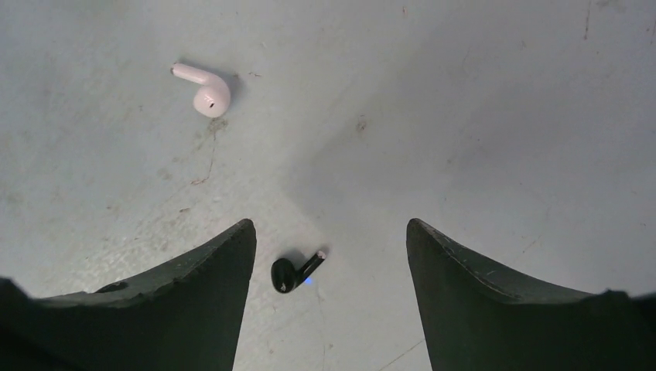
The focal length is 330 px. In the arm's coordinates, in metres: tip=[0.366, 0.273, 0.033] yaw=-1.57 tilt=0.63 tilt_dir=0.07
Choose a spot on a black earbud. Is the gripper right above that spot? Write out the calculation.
Black earbud: pixel (288, 277)
Spot straight below the gripper: (332, 207)
Offset right in the image ≈ -0.023 m
Offset up in the image ≈ -0.037 m
Image right, in the arm's axes = (cos(yaw), sin(yaw)) = (cos(-1.57), sin(-1.57)) = (0.001, -1.000)
Image up, in the arm's axes = (-sin(yaw), cos(yaw)) = (1.000, 0.001)
Move = offset right × image right + offset up × image up = -0.023 × (0.001, -1.000) + (-0.037) × (1.000, 0.001) = (-0.037, 0.023) m
Target = tip + move = (0.366, 0.273) + (-0.037, 0.023) = (0.329, 0.296) m
Distance to move = √((-0.037)² + 0.023²) = 0.044 m
Lined up (within 0.02 m)? 0.044 ≥ 0.02, so no
